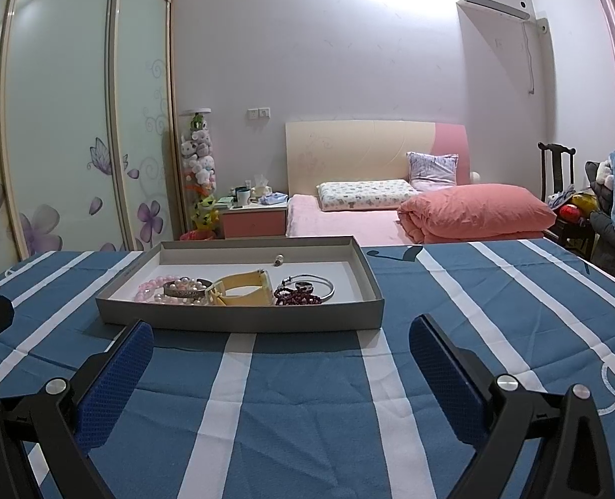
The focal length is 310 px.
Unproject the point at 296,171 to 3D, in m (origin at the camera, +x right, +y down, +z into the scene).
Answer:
(-0.078, -0.581, 2.250)

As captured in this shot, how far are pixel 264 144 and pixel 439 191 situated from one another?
1.39m

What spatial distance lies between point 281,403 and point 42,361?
0.26 m

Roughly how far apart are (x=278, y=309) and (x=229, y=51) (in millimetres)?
2379

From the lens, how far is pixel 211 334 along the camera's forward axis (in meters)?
0.31

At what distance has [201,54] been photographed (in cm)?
197.2

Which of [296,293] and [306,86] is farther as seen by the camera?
[306,86]

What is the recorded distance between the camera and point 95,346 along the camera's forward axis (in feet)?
0.88

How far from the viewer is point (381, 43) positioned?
1.99 meters

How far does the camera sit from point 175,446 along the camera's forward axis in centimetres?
17.3

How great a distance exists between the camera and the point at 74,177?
3.549 ft

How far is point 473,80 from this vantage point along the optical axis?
2076 mm

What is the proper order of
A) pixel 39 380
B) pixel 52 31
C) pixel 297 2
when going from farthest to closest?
pixel 297 2, pixel 52 31, pixel 39 380

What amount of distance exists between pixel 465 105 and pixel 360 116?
953 millimetres

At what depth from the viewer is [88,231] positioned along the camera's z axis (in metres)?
1.21

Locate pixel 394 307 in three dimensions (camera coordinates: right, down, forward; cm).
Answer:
(10.3, 6.8, 35.1)

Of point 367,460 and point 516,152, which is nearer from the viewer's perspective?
point 367,460

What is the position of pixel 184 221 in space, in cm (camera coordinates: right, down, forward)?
(-99.8, -22.1, 237.9)

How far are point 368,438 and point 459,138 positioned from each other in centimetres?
253.1

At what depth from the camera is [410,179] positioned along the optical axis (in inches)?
87.21

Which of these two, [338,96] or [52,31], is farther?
[338,96]

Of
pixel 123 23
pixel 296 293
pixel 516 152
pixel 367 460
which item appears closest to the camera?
pixel 367 460

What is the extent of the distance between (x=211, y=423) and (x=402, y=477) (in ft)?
0.46
